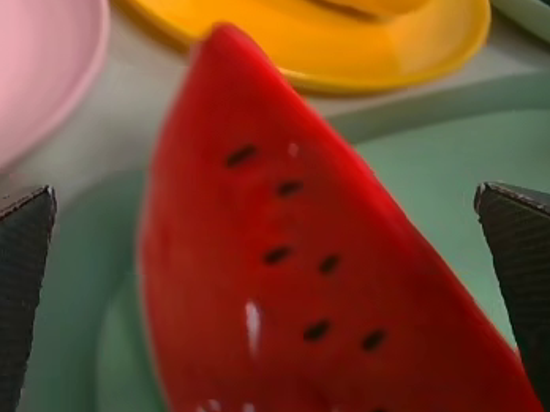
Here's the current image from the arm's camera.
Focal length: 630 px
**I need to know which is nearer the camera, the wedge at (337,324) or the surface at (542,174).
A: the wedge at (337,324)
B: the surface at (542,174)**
A: the wedge at (337,324)

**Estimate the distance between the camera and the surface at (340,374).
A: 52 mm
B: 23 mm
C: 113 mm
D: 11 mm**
C: 113 mm

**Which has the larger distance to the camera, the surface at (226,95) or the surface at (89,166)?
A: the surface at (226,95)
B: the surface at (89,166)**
B: the surface at (89,166)

